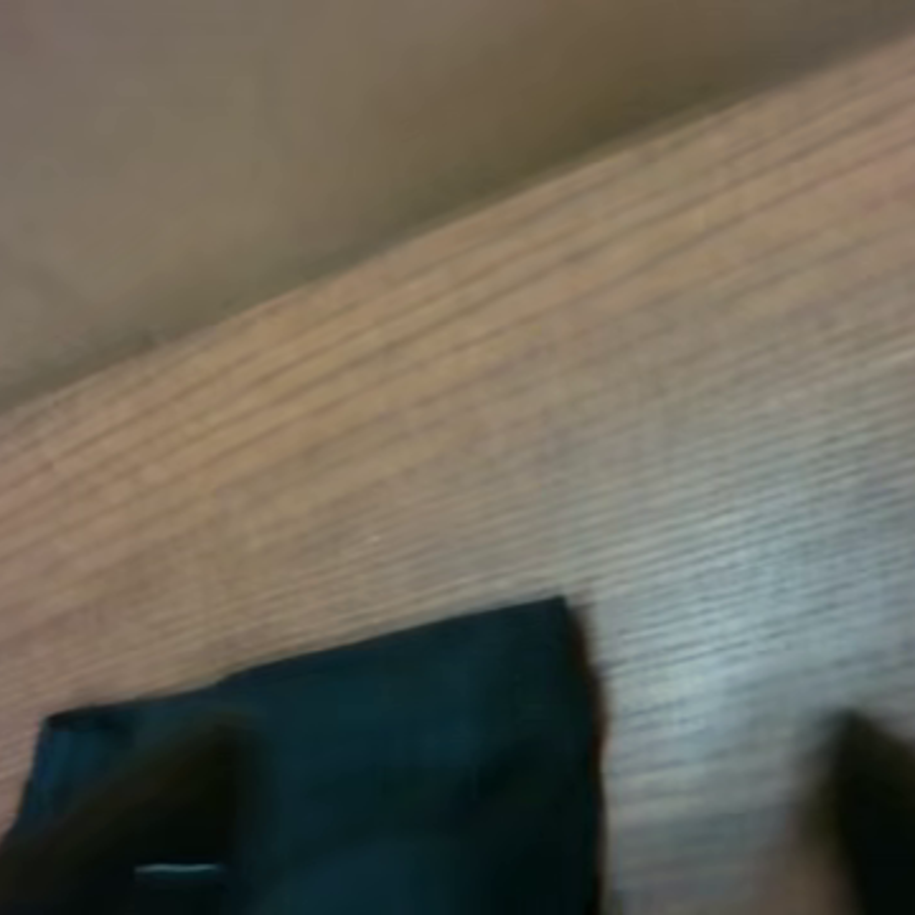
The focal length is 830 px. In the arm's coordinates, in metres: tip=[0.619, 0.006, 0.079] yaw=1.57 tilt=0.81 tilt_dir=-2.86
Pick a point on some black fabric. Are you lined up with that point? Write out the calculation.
Black fabric: at (407, 804)
Where the gripper would land if lowered vertically: (646, 755)
Error right in the picture ≈ -0.049 m
Error up in the picture ≈ -0.010 m
Picture right, in the arm's axes = (cos(yaw), sin(yaw)) = (cos(1.57), sin(1.57)) = (0.001, 1.000)
Picture up, in the arm's axes = (-sin(yaw), cos(yaw)) = (-1.000, 0.001)
Move = error right × picture right + error up × picture up = -0.049 × (0.001, 1.000) + (-0.010) × (-1.000, 0.001) = (0.010, -0.049) m
Goal = tip + move = (0.619, 0.006) + (0.010, -0.049) = (0.629, -0.043) m
Length of the move = √(0.010² + (-0.049)²) = 0.050 m
Lined up (within 0.02 m)? 0.050 ≥ 0.02, so no
